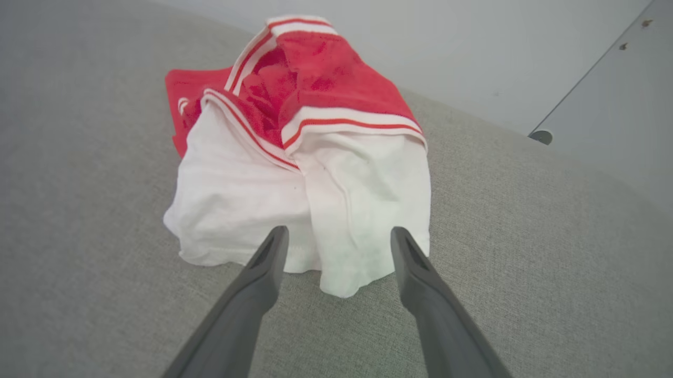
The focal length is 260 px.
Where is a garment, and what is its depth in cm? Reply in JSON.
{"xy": [300, 139], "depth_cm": 16.6}
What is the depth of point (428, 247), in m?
0.19
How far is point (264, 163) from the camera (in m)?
0.16
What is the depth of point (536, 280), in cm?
20.3
